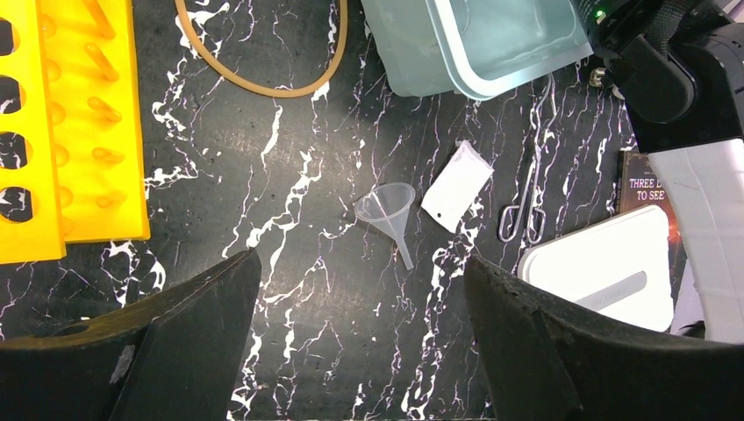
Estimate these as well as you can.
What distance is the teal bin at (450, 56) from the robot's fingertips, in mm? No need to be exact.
187

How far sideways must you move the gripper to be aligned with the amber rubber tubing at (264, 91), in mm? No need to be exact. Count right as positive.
-92

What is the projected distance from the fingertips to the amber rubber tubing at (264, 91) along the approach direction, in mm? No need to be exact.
233

